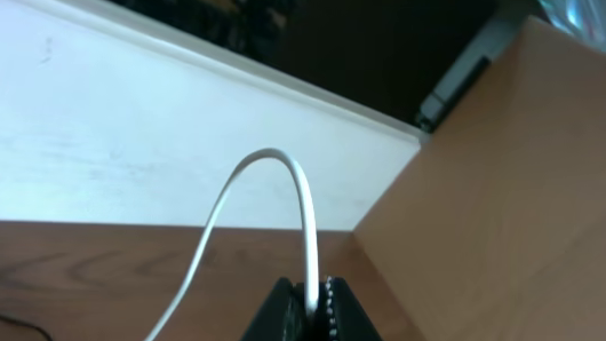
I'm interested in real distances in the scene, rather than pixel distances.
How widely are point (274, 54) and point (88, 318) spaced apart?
0.56m

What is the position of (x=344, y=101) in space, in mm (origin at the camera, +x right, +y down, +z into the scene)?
(93, -154, 823)

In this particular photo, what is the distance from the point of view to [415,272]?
1.02 metres

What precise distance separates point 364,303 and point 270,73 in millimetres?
619

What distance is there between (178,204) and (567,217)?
813mm

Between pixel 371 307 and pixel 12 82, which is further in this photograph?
pixel 371 307

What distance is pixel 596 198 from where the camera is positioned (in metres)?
0.74

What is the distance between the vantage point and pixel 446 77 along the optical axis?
41.07 inches

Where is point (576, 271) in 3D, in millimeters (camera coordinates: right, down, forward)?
(571, 211, 756)

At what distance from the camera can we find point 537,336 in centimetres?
79.9

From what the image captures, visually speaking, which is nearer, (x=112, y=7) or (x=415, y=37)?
(x=112, y=7)

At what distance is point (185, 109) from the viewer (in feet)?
2.00

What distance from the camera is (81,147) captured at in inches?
22.29

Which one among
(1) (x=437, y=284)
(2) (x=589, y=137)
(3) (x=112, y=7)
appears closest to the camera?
(3) (x=112, y=7)

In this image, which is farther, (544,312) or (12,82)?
(544,312)

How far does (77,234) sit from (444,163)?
0.86 meters

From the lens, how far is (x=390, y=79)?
95.2cm

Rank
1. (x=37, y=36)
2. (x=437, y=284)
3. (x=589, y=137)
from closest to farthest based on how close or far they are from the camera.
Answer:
(x=37, y=36) < (x=589, y=137) < (x=437, y=284)

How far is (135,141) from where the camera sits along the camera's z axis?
1.976 ft

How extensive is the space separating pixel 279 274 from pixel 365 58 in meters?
0.54

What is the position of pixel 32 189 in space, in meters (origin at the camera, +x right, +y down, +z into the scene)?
(-0.414, 0.029, 0.573)

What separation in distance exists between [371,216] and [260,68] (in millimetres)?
648

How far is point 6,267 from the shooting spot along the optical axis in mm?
538
